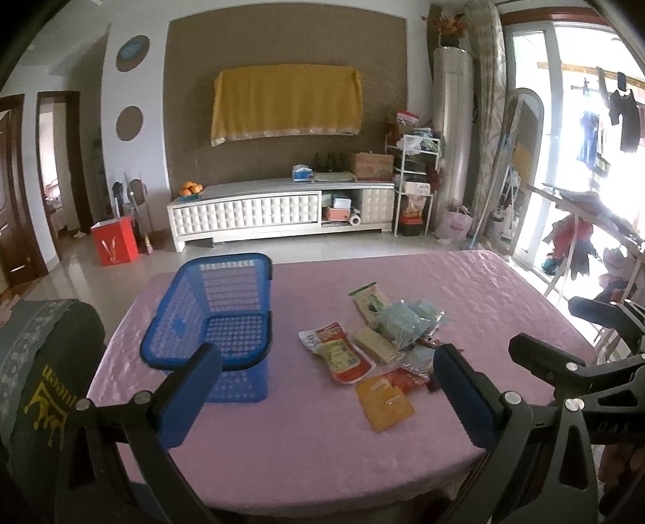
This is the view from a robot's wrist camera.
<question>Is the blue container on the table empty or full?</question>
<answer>Looks empty</answer>
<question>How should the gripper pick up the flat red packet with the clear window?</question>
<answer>Gently pinch an edge, don't squeeze the contents</answer>
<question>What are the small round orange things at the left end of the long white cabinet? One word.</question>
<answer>Oranges</answer>
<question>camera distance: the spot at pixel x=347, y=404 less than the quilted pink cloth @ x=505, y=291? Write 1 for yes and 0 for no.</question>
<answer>1</answer>
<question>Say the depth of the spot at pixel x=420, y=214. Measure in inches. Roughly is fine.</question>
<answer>75 in</answer>
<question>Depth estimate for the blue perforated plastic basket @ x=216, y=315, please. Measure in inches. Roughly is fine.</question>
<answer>19 in</answer>
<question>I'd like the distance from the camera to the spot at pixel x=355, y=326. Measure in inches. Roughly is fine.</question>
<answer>19 in</answer>
